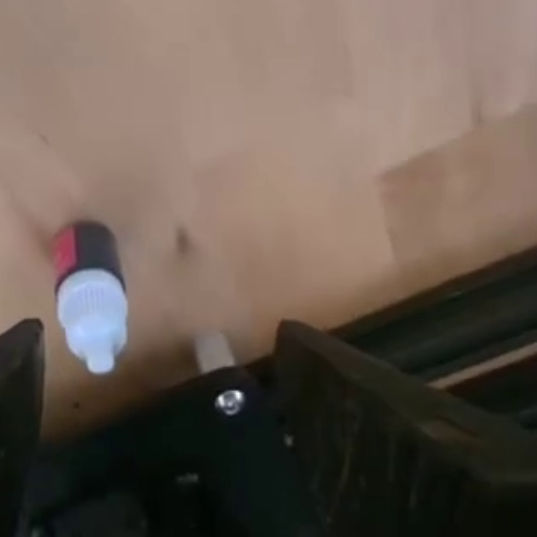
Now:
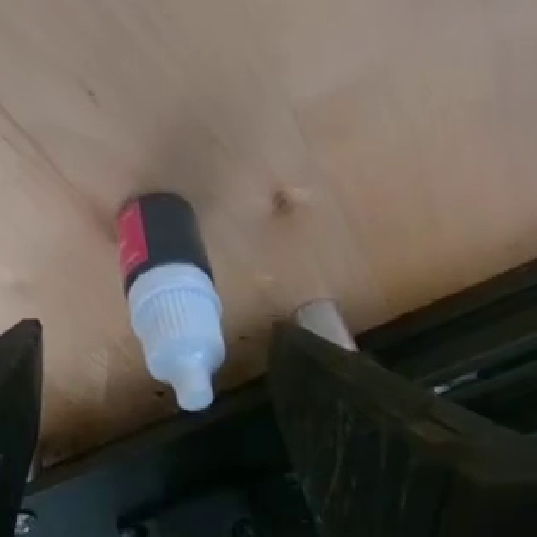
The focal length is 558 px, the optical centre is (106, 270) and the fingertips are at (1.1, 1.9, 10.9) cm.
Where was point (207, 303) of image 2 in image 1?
[118, 305]
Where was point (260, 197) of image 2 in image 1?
[167, 235]
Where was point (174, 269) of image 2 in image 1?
[96, 274]
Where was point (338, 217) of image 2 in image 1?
[224, 259]
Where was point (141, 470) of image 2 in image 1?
[54, 471]
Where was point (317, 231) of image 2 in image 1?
[209, 269]
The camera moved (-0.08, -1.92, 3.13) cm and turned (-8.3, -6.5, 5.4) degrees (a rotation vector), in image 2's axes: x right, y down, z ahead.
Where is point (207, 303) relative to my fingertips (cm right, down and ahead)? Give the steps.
In image 1: (118, 305)
Lens distortion: small
Without the rotation = (118, 305) rotated by (8.3, 6.5, -5.4) degrees = (181, 220)
Shift in y = 220 - 303 = -83 px
Pixels from centre = 220 - 270 = -50 px
Depth = (focal length * move down - pixels from centre * move ahead) / shift = (558 * (-1.92) - (-50) * 3.13) / (-83) = (-1071.36 - (-156.5)) / (-83) = -914.86 / (-83) = 11.0 cm
Right of the camera = (x - centre x) * depth / focal length = (207 - 106) * 11.0 / 558 = 2.0 cm
Down from the camera = (y - centre y) * depth / focal length = (303 - 270) * 11.0 / 558 = 0.7 cm
From the fingertips = (right, down, depth) - fingertips = (2.0, 0.7, 11.0) - (1.1, 1.9, 10.9) = (0.9, -1.2, 0.1) cm
If I closed now, would that point be between the fingertips? maybe
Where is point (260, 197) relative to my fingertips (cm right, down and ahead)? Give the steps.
In image 1: (167, 235)
Lens distortion: small
Without the rotation = (167, 235) rotated by (8.3, 6.5, -5.4) degrees = (226, 142)
Shift in y = 142 - 197 = -55 px
Pixels from centre = 142 - 270 = -128 px
Depth = (focal length * move down - pixels from centre * move ahead) / shift = (558 * (-1.92) - (-128) * 3.13) / (-55) = (-1071.36 - (-400.64)) / (-55) = -670.72 / (-55) = 12.2 cm
Right of the camera = (x - centre x) * depth / focal length = (260 - 106) * 12.2 / 558 = 3.4 cm
Down from the camera = (y - centre y) * depth / focal length = (197 - 270) * 12.2 / 558 = -1.6 cm
From the fingertips = (right, down, depth) - fingertips = (3.4, -1.6, 12.2) - (1.1, 1.9, 10.9) = (2.3, -3.5, 1.3) cm
If I closed now, would that point be between the fingertips? no
